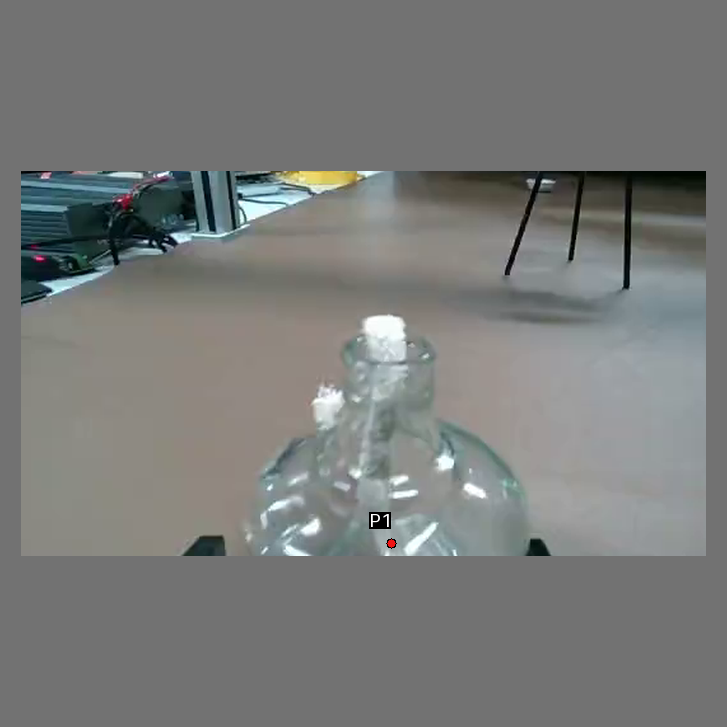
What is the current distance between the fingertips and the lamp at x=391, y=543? The gap between the jaw tips and the lamp at x=391, y=543 is about 43mm.
